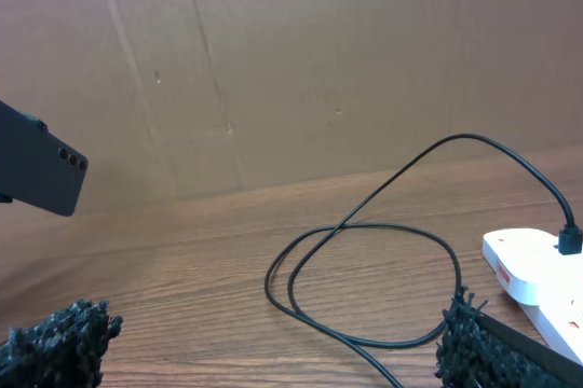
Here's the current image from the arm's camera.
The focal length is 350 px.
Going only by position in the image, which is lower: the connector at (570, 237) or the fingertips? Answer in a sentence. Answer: In the image, the fingertips appear lower than the connector at (570, 237).
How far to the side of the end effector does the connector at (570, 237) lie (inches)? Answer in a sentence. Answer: The left/right displacement of the connector at (570, 237) relative to the tool tip is 8.8in to the right.
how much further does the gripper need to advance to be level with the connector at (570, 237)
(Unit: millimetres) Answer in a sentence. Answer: Looking down the gripper's axis, the fingertips are behind the connector at (570, 237) by 157mm.
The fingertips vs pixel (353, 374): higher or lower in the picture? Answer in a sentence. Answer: The fingertips are higher in the picture.
